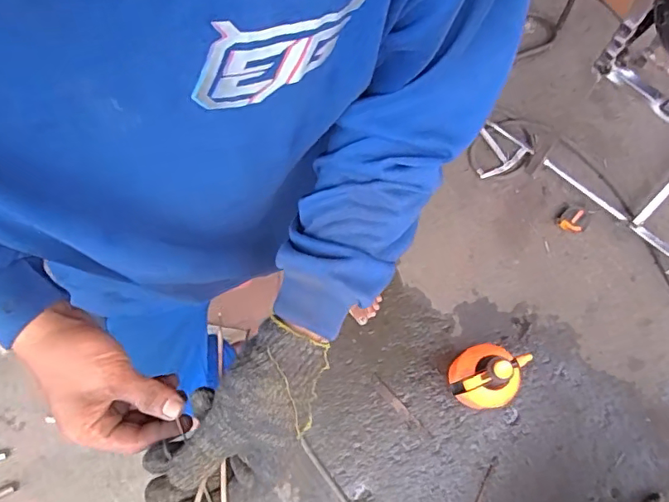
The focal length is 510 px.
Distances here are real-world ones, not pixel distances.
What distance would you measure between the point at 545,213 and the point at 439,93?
3.645ft

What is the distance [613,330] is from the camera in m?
1.251

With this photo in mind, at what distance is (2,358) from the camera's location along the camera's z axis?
52.28 inches

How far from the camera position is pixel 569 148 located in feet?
4.478

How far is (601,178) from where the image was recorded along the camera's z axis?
52.47 inches

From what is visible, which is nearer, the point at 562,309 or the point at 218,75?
the point at 218,75

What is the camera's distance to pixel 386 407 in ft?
4.066

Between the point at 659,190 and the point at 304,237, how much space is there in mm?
1222

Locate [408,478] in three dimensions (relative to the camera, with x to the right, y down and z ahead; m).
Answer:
(0.171, 0.524, 1.182)

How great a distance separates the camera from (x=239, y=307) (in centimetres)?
128.7

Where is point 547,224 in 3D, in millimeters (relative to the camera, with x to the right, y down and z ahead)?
(558, -68, 1334)

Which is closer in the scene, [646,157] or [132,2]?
[132,2]

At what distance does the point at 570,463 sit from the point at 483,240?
0.561 m

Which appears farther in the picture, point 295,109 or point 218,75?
point 295,109

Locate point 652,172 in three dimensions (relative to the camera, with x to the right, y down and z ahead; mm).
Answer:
(808, -199, 1294)

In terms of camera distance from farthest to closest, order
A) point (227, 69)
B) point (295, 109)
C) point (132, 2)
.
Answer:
point (295, 109), point (227, 69), point (132, 2)

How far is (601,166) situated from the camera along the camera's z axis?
134.2 centimetres

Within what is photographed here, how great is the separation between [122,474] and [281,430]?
3.530ft

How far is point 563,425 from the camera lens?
3.894ft

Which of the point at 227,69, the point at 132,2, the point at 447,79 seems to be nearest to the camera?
the point at 132,2

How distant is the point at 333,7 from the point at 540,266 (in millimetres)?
1216

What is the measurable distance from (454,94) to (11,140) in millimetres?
260

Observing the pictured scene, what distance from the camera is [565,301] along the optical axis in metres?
1.280
